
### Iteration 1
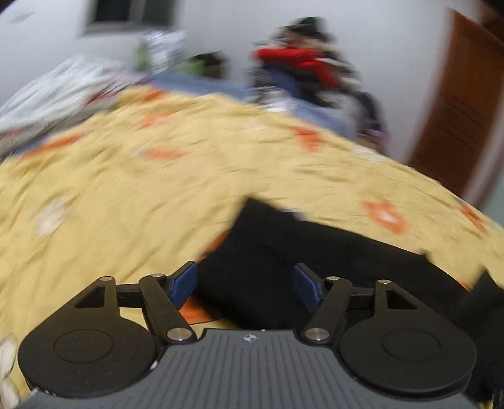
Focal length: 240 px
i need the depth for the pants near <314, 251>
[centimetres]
27.0 cm
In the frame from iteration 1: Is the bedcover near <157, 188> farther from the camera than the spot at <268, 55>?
No
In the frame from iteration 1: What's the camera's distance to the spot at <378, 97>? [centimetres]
195.4 cm

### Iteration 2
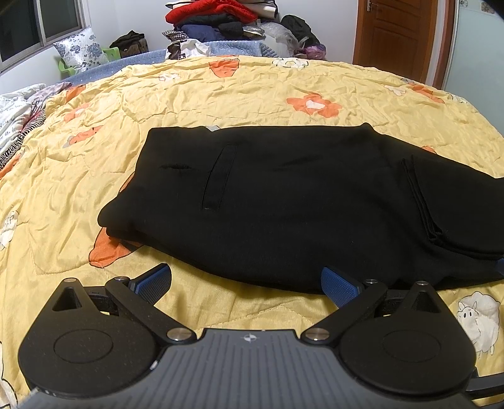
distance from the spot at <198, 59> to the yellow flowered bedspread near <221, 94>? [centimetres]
39.2 cm
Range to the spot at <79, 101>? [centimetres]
49.7 cm
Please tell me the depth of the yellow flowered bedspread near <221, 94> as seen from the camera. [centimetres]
41.0 cm
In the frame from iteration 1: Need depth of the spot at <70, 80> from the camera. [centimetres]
63.4 cm
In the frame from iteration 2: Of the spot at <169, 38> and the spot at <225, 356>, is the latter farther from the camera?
No
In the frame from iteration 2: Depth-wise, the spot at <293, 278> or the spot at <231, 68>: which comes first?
The spot at <293, 278>
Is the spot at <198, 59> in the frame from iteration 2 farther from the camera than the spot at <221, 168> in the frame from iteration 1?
Yes
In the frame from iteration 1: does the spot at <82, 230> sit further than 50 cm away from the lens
No
